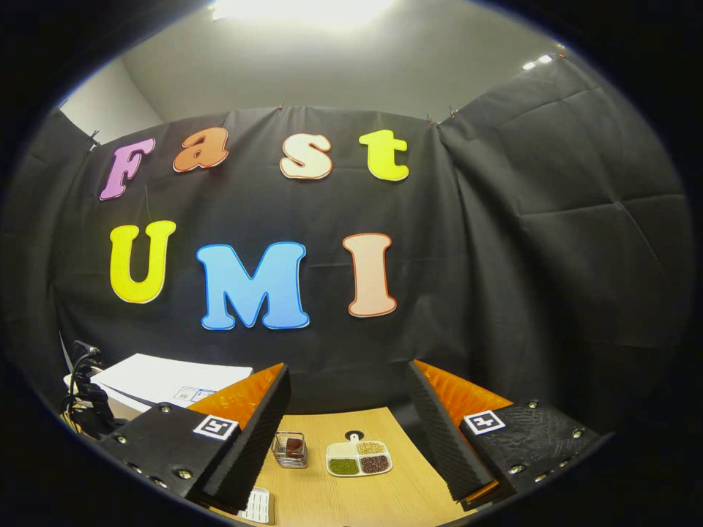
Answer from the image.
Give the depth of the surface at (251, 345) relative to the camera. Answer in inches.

24.0in

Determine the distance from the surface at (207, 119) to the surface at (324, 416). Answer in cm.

132.0cm

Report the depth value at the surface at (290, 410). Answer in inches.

23.5in

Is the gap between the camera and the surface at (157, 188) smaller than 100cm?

yes

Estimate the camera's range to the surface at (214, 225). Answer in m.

0.622m

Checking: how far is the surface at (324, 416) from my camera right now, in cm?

59.0cm

